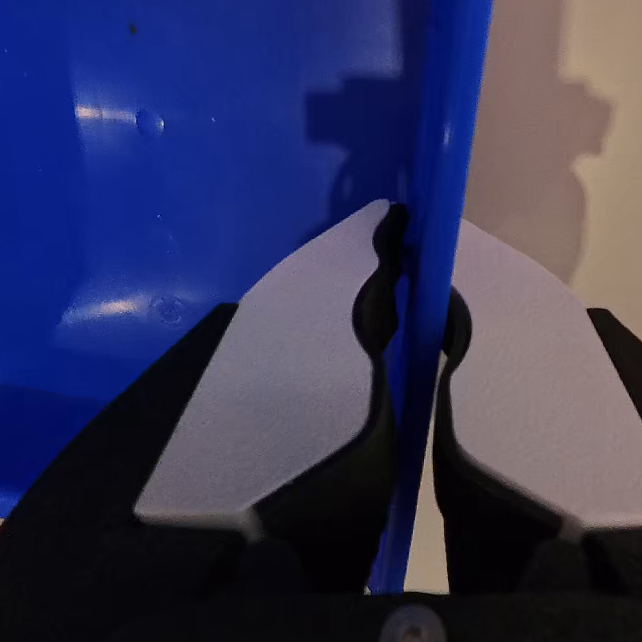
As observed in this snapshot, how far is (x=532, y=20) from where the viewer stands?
141 mm

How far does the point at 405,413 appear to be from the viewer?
0.112 metres

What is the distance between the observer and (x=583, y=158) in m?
0.157

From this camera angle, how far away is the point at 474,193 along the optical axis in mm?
173

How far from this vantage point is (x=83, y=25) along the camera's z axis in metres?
0.179

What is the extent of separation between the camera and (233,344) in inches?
3.54

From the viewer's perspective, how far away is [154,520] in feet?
0.227

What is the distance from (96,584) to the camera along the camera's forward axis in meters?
0.064

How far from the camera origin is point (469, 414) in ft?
0.243
